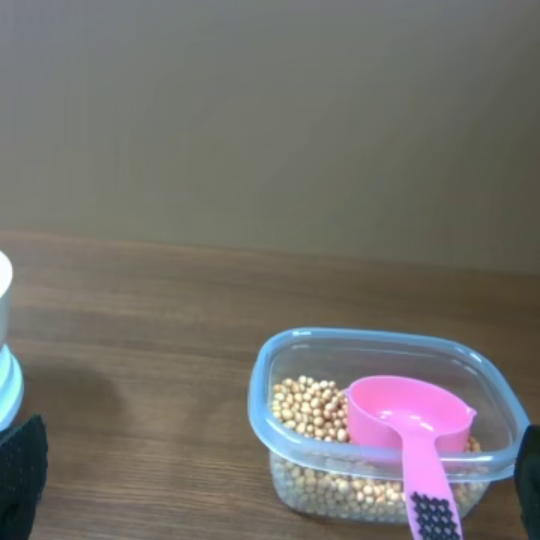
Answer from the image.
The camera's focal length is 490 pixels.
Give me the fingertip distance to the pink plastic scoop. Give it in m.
0.242
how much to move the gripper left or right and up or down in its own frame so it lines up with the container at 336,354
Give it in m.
right: 0.037, then down: 0.127
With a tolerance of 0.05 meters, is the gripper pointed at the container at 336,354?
no
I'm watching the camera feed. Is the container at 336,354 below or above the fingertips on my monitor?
above
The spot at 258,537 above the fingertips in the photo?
no
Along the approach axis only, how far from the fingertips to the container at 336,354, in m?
0.217
